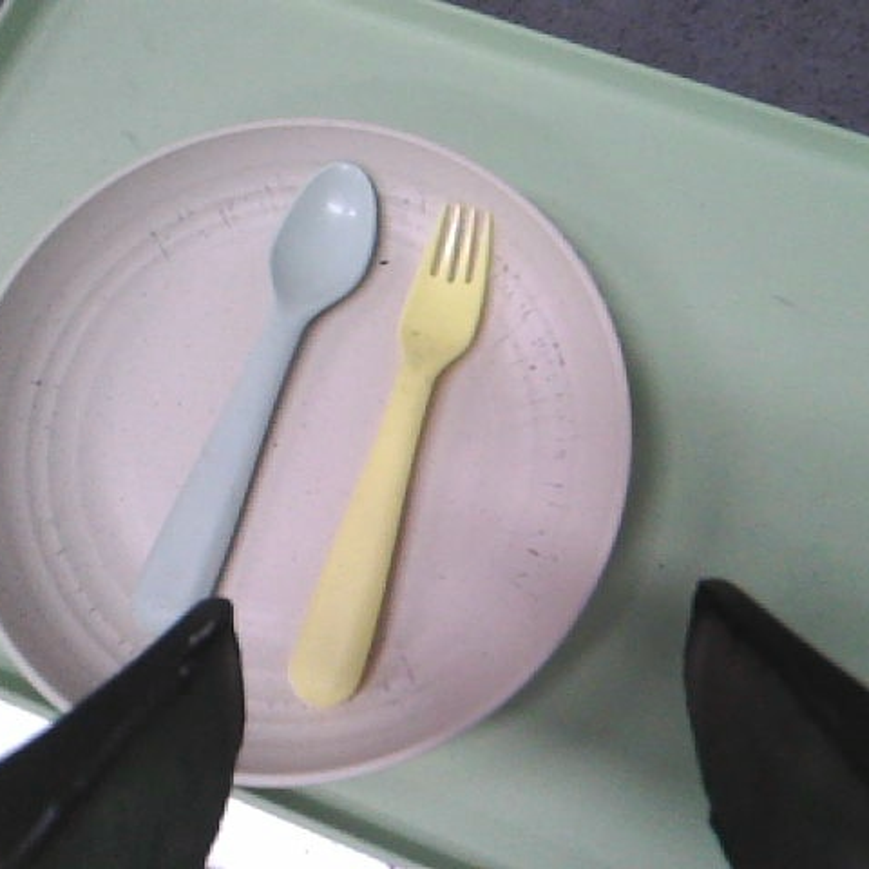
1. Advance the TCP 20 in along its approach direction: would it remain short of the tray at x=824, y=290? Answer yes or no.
no
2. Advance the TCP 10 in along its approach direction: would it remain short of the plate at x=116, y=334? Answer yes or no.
no
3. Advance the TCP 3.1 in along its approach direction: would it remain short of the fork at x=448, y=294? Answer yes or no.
yes
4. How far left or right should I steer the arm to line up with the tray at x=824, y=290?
Maybe 11.8 cm to the right.
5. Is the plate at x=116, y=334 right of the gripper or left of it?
I'm going with left.
